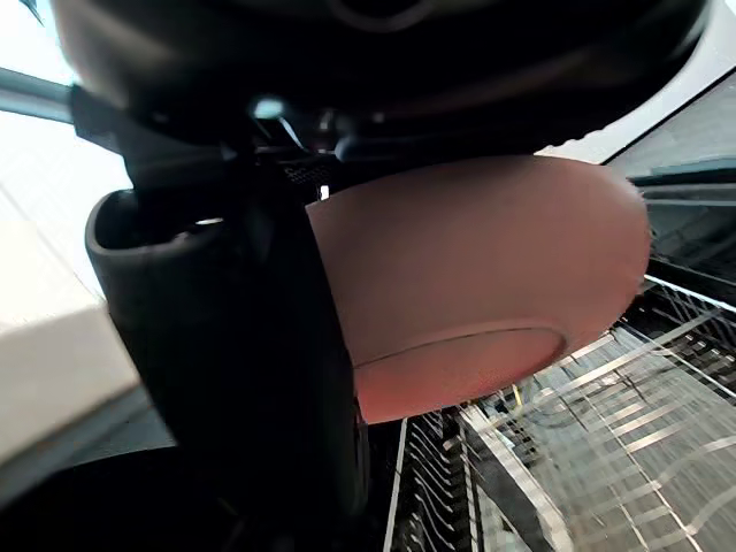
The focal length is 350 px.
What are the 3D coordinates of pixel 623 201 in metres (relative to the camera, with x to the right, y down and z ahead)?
(0.075, -0.024, 0.104)

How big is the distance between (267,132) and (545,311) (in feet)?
0.290

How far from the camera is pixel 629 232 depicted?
10.7 centimetres

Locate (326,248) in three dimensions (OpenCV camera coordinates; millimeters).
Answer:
(-12, -8, 88)

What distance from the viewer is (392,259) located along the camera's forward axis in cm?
9.0

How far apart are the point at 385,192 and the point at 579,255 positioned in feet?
0.197

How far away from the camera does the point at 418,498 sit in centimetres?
37.8

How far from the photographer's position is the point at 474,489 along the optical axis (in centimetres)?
44.2

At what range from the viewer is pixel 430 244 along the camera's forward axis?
0.090m

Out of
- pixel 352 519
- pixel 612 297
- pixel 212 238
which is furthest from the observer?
pixel 612 297

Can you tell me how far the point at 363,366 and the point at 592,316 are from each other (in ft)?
0.255

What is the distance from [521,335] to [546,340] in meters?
0.012

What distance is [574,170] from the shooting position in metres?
0.094

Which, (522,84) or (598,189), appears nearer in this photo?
(522,84)

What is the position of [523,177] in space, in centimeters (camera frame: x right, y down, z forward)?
(3.9, -2.7, 9.0)

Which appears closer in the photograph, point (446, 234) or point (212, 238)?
point (212, 238)

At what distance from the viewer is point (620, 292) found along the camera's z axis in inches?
4.55

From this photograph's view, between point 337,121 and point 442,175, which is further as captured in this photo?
point 442,175

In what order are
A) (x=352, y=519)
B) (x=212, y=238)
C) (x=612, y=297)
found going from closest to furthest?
(x=212, y=238), (x=352, y=519), (x=612, y=297)

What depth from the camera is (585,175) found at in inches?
3.78

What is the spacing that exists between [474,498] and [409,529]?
0.137 meters

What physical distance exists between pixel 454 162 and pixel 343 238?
0.112 ft

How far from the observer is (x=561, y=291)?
0.337ft
